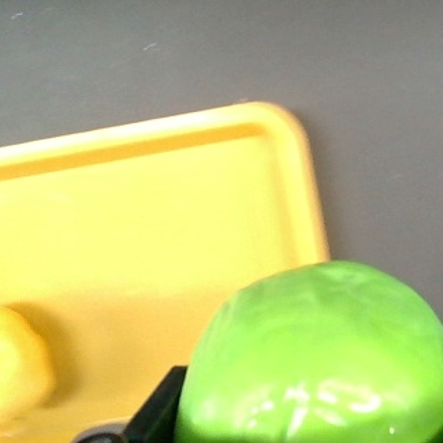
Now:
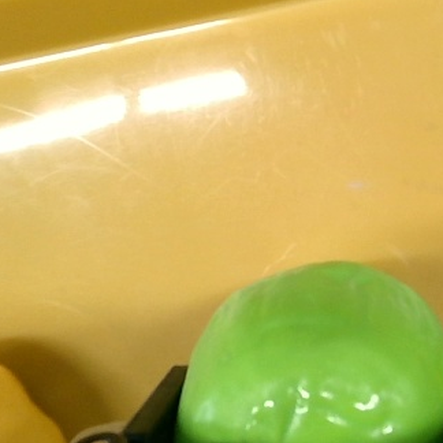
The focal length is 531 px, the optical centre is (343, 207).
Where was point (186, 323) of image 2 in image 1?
[94, 297]
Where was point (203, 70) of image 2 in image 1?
[97, 186]
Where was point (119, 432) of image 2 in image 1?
on the gripper
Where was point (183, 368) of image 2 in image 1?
on the gripper
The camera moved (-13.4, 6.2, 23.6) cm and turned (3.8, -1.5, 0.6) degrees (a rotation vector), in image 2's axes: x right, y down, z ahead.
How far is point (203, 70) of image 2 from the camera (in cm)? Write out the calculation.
Match in image 1: (97, 186)
Lens distortion: small
Corrected for the turn = (97, 186) rotated by (-3.8, 1.5, -0.6) degrees = (114, 224)
Shift in y = 224 - 70 = 154 px
Pixels from centre = 224 - 207 = 17 px
Depth = (focal length * move down - pixels from centre * move ahead) / shift = (531 * 6.2 - 17 * 23.6) / 154 = (3292.2 - 401.2) / 154 = 2891 / 154 = 18.8 cm
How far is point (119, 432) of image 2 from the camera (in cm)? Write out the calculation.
Match in image 1: it moves with the camera, so can't triangulate
Estimated depth: about 11.7 cm
